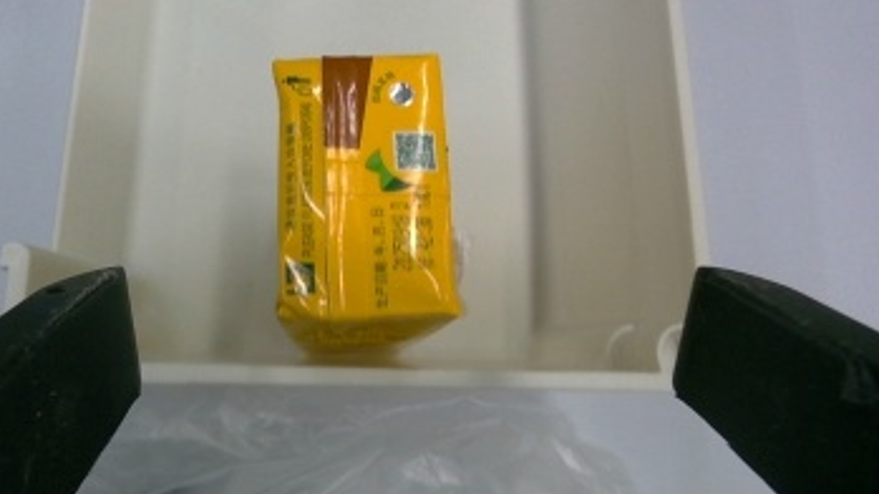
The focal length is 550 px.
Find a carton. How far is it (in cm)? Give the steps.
Position in the image: (363, 197)
Edges: (278, 205), (449, 201)
Span in pixels = sqrt((449 - 278)^2 + (205 - 201)^2) = 171 px
Physical span: about 3.8 cm
Depth = focal length * physical span / span in pixels = 550 * 3.8 / 171 = 12.2 cm
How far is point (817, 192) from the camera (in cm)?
25.8
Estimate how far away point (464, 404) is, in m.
0.179
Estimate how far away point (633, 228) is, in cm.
18.2
